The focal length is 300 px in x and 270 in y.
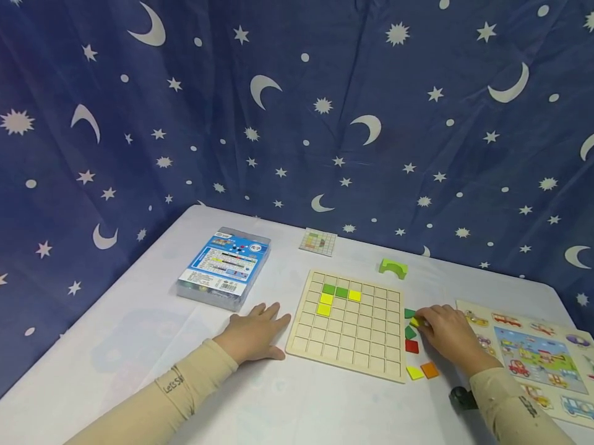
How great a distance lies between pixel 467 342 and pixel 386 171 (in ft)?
1.280

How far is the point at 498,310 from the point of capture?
0.665m

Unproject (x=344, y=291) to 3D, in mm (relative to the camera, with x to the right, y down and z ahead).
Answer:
(105, 171, 651)

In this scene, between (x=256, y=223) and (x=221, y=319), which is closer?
(x=221, y=319)

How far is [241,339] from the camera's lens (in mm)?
435

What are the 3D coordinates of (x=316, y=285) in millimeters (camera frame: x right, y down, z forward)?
(43, 158, 658)

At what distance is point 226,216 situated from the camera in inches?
32.30

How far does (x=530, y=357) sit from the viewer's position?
1.897ft

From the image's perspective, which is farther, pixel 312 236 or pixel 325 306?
pixel 312 236

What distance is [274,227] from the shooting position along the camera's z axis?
79.9 cm

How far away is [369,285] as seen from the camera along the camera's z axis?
67.5cm

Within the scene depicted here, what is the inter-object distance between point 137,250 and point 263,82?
480 millimetres

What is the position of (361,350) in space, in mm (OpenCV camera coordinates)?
(122, 268, 551)

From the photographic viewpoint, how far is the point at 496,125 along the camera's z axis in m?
0.535

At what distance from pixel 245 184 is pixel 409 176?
0.386 m

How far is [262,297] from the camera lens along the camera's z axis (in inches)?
24.48

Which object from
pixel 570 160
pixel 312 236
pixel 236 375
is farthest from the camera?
pixel 312 236

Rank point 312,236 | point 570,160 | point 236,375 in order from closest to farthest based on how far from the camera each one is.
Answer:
1. point 236,375
2. point 570,160
3. point 312,236

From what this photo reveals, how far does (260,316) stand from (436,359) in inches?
13.81

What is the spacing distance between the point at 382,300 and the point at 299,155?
0.400 metres

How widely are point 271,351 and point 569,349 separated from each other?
24.79 inches

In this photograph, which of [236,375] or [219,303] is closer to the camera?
[236,375]

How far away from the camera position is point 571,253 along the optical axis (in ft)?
2.236
